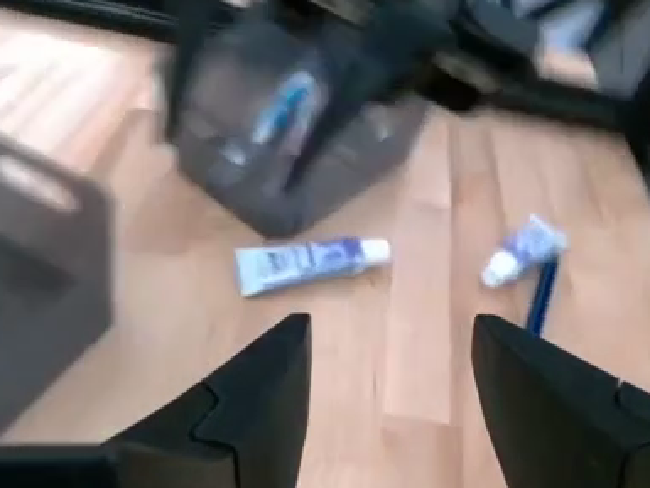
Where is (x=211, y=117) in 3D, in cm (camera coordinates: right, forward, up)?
(-7.1, 34.9, 8.0)

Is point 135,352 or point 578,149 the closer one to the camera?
point 135,352

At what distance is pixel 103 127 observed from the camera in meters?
0.445

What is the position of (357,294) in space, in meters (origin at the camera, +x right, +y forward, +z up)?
(0.022, 0.365, -0.034)

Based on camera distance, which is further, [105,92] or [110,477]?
[105,92]

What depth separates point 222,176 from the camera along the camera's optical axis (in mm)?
380

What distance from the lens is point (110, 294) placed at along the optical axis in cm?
30.2

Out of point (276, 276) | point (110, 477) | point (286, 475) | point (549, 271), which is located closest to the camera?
point (110, 477)

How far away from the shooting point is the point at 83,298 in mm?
278

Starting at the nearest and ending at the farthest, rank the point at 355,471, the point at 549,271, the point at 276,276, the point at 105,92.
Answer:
the point at 355,471 < the point at 276,276 < the point at 549,271 < the point at 105,92

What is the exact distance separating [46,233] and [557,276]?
1.152 ft

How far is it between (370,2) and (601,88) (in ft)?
1.596

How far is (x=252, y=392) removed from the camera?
74 millimetres

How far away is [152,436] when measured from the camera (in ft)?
0.207

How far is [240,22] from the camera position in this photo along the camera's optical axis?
54.7cm

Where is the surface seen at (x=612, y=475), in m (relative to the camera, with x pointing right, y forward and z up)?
(0.032, 0.059, -0.026)

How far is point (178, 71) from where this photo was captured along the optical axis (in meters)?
0.184

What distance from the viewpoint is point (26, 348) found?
253 mm

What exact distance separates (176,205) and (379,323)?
0.168 m

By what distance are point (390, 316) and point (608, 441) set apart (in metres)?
0.299

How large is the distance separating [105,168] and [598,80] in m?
0.543

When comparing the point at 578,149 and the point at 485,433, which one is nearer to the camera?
the point at 485,433

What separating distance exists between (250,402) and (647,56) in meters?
0.585
